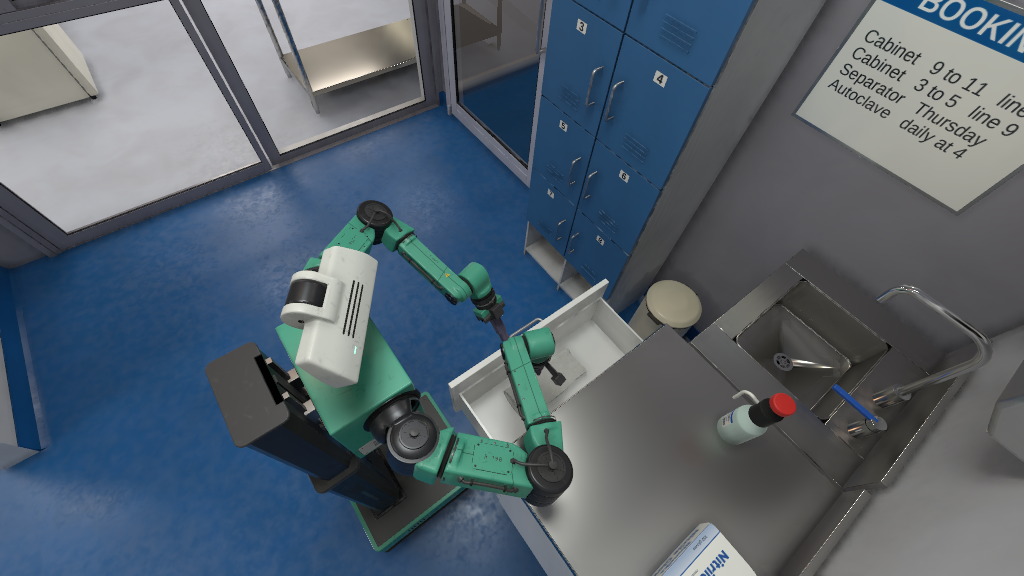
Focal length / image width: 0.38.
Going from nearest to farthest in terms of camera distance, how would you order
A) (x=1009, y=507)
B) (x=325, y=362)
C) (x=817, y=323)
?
1. (x=325, y=362)
2. (x=1009, y=507)
3. (x=817, y=323)

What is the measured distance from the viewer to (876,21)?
1.031 m

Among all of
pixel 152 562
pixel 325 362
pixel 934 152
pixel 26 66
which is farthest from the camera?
pixel 26 66

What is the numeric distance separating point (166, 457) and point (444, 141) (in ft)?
7.601

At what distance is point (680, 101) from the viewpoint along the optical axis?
1124 millimetres

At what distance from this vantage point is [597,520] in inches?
36.88

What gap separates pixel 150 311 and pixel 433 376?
1.490 m

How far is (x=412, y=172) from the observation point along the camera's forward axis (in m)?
2.753

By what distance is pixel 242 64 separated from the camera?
10.772ft

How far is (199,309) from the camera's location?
7.033 feet

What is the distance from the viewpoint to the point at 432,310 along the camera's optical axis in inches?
87.20

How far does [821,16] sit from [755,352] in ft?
3.176

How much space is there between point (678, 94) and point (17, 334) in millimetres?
3032

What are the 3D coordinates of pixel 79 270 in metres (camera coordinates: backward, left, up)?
(-2.226, 2.300, 0.093)

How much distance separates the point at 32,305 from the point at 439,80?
8.592 ft

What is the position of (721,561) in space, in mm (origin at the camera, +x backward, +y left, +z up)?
(-852, -426, -557)

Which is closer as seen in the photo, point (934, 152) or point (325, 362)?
point (325, 362)

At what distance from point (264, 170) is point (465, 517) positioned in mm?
2378

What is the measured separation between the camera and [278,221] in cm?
247.5

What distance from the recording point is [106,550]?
1.589 metres

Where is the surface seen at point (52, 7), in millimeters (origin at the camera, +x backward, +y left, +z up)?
(-1657, 1819, 1110)

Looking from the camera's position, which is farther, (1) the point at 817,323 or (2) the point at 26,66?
(2) the point at 26,66

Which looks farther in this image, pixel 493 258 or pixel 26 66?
pixel 26 66
